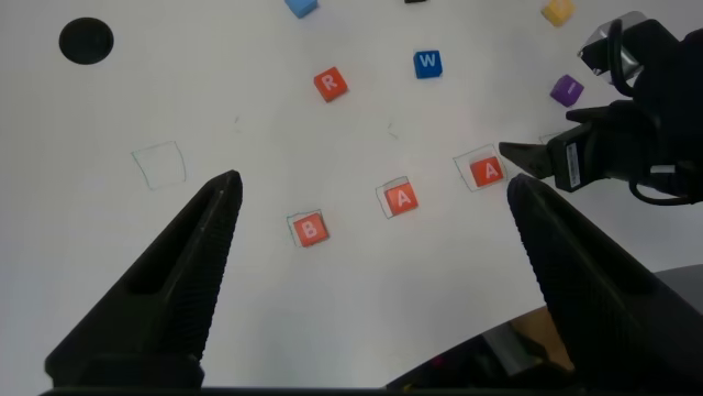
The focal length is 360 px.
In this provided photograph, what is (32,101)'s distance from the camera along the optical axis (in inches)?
15.67

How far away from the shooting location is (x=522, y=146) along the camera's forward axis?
0.344 m

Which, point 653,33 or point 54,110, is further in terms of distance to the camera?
point 54,110

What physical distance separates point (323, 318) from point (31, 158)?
0.370 m

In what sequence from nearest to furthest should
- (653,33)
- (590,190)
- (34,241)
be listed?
(653,33)
(34,241)
(590,190)

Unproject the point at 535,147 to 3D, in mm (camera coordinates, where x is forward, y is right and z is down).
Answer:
(331, 179, -46)

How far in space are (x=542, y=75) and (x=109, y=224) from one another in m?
0.567

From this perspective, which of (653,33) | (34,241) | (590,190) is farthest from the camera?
(590,190)

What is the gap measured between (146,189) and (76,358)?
0.377 metres

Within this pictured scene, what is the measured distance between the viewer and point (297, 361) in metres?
0.391

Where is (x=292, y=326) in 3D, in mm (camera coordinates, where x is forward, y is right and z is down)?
(395, -58, 144)

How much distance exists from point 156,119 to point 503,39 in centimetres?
45.5

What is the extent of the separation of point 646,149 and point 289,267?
34.3 centimetres

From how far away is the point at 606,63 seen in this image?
25.8 cm

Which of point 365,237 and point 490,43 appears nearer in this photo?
point 365,237

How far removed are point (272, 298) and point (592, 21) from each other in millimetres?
571

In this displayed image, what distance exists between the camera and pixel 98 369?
0.063 meters

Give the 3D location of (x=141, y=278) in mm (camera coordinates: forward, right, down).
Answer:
(83, -48, 19)

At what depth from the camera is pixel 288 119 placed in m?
0.427

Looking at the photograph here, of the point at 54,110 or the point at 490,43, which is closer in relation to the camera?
the point at 54,110

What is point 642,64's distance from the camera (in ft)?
0.808

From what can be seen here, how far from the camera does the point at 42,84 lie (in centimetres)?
40.2

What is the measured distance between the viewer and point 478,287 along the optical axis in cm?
42.5
